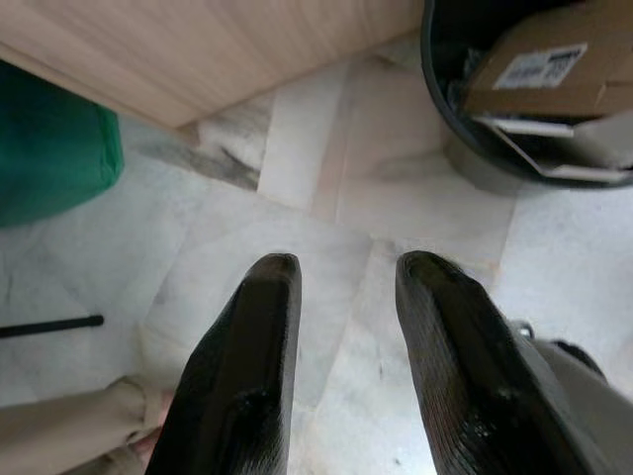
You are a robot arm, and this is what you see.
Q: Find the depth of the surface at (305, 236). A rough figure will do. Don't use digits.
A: Seventy-one centimetres.
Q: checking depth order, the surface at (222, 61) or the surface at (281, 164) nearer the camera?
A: The surface at (222, 61).
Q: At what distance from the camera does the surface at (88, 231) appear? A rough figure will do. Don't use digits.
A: Eighty-four centimetres.
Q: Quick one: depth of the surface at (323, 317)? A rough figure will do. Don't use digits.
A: Sixty-eight centimetres.
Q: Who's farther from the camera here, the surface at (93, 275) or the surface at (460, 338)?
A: The surface at (93, 275).
